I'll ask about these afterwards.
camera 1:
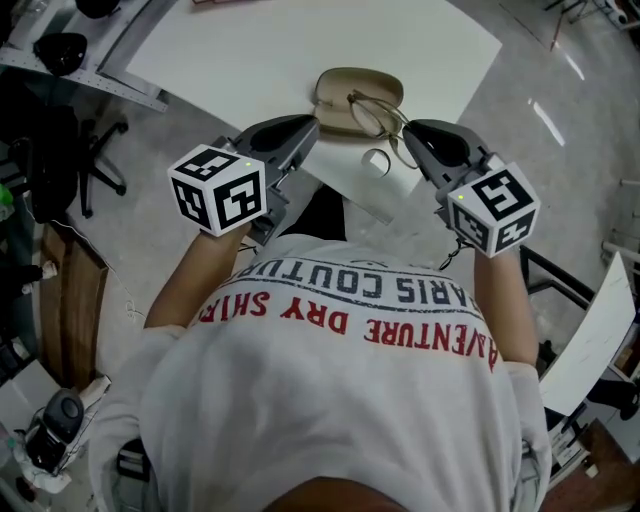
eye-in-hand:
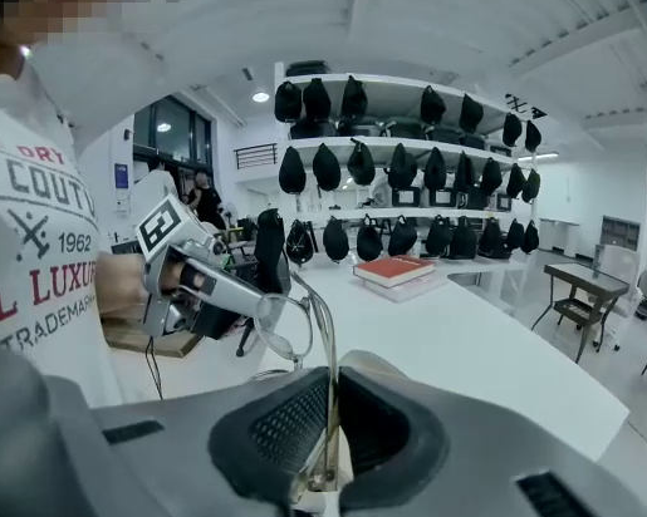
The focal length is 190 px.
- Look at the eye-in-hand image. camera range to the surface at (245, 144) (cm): 570.8
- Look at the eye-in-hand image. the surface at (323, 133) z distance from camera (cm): 109.7
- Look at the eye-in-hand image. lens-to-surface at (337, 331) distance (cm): 40.5
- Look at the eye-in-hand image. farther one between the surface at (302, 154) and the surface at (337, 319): surface at (302, 154)
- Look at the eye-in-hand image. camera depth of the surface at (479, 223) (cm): 111.3
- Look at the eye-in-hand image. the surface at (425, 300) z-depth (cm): 50.3
